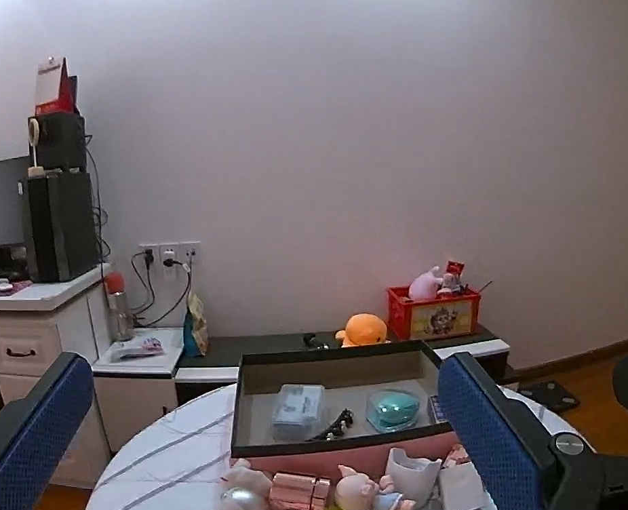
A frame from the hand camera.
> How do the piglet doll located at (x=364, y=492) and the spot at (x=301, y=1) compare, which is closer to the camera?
the piglet doll located at (x=364, y=492)
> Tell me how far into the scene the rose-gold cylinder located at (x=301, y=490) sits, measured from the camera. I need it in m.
approximately 0.34 m
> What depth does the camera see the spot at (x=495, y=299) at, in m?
approximately 1.77 m
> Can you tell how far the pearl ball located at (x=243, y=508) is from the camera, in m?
approximately 0.32 m
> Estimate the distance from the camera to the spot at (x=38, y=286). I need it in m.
approximately 1.14 m
